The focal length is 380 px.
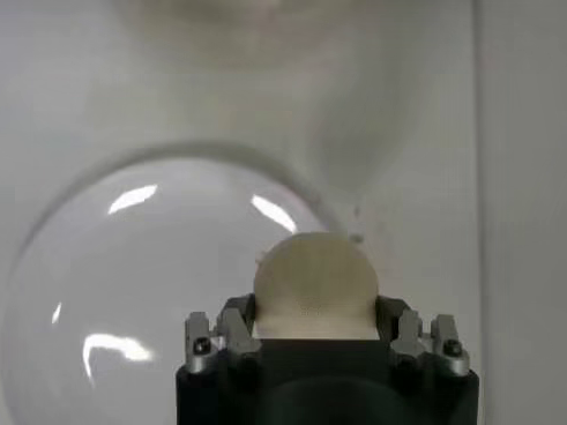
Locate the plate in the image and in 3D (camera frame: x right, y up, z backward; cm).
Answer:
[129, 300], at (-14.1, -8.1, -35.2)

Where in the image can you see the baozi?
[315,283]

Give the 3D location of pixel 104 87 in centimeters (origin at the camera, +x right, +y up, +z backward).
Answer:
(-16.9, 11.8, -36.2)

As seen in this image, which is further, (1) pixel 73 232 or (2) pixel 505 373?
(2) pixel 505 373

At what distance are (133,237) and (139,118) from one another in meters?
0.113

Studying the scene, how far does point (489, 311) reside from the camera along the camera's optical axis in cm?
40.6

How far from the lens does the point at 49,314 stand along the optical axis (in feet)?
1.106

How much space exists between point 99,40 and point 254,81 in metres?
0.150

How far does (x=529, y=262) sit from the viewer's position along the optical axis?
36.7 cm

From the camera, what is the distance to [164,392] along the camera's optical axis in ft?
1.151

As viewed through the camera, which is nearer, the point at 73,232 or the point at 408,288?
the point at 73,232

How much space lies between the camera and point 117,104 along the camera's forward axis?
1.189 ft

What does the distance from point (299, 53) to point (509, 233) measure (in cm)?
29.3

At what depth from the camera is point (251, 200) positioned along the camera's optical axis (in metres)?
0.367

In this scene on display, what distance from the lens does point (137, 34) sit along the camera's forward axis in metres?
0.369

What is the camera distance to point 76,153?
355mm

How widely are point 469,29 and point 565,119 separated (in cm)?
15.9

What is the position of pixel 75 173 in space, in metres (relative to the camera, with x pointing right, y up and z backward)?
(-0.191, 0.036, -0.353)
